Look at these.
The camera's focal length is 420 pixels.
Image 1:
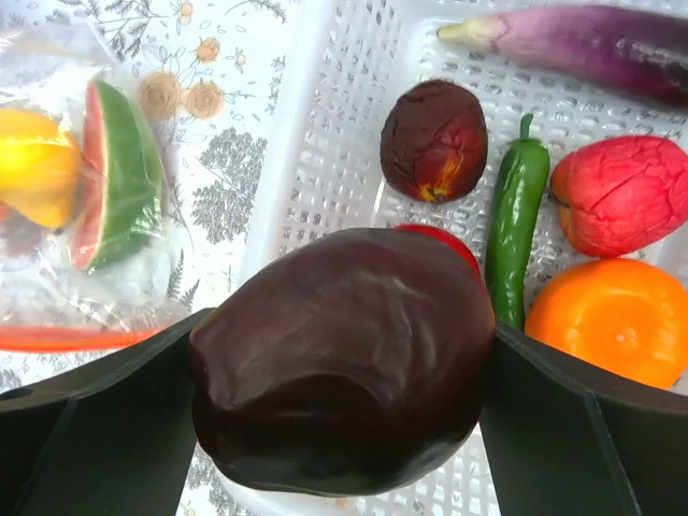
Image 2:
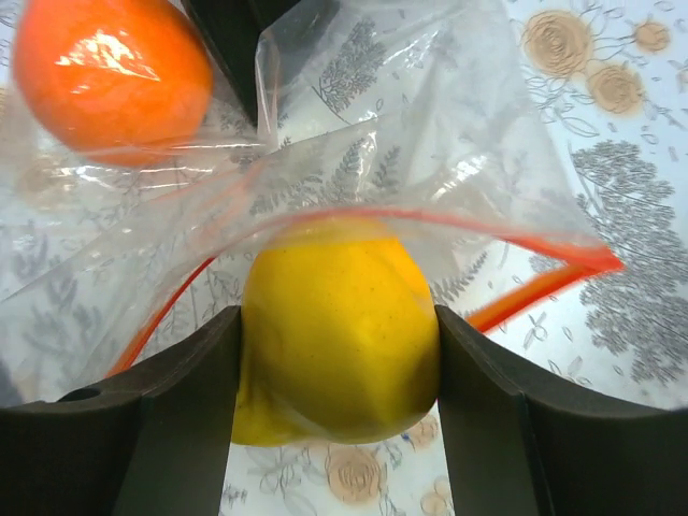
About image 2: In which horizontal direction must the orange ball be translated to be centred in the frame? right
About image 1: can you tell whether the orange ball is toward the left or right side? right
